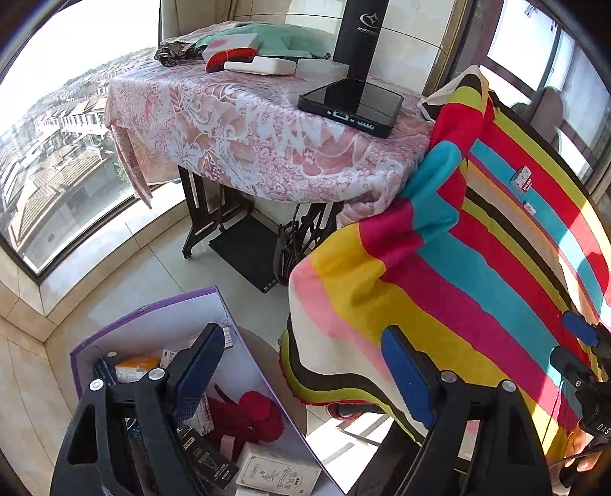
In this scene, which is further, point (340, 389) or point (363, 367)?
point (340, 389)

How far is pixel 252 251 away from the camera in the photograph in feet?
2.941

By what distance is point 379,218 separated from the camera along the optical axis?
15.9 cm

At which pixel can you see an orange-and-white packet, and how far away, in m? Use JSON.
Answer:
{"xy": [136, 366], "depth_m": 0.224}

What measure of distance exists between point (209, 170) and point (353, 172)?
7.79 inches

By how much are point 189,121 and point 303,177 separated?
19.1 cm

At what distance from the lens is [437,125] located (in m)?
0.167

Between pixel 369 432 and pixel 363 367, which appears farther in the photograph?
pixel 369 432

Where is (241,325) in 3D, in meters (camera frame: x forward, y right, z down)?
(0.775, -0.211, 0.214)

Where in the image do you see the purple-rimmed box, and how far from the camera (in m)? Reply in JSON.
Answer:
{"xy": [153, 324], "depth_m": 0.255}

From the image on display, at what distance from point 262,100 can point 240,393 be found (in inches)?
13.84

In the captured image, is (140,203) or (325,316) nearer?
(325,316)

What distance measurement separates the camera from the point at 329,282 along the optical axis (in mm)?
175

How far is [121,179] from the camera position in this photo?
2.703ft

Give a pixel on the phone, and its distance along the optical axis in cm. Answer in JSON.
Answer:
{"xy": [351, 105], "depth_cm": 16.1}

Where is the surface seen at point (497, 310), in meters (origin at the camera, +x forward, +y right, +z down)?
(0.162, 0.183, 0.044)

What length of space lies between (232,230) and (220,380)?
2.400 ft

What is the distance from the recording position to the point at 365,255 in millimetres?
167

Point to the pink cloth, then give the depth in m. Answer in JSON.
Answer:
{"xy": [248, 153], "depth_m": 0.213}

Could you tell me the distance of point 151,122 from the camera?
0.301 m

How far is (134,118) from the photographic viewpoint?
1.079 ft
